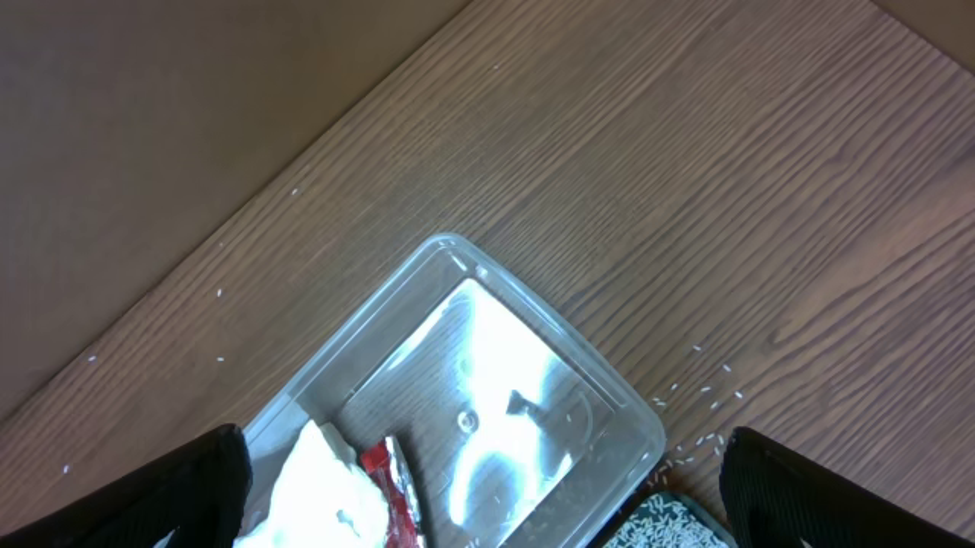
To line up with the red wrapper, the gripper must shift left.
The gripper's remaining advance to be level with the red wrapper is 193 mm.
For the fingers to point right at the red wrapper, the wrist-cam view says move down.
